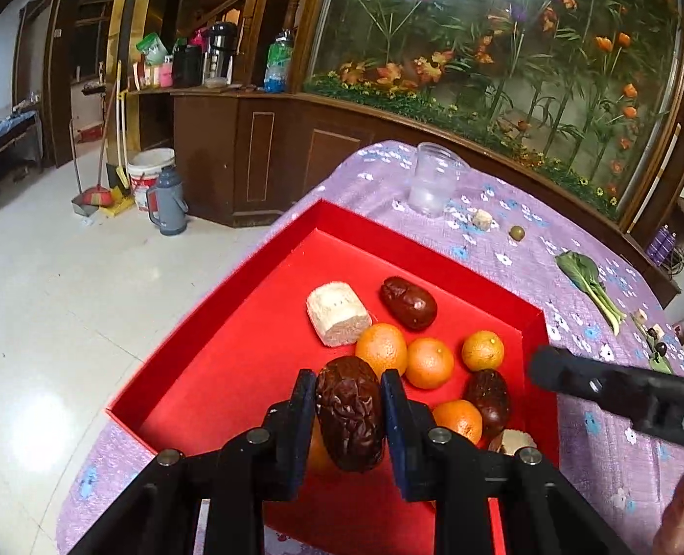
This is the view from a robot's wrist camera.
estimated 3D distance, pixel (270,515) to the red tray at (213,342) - 10.5 centimetres
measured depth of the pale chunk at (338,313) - 17.5 centimetres
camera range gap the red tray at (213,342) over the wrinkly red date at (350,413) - 7.1 centimetres
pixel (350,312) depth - 17.6 centimetres
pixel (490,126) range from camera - 112.5 centimetres
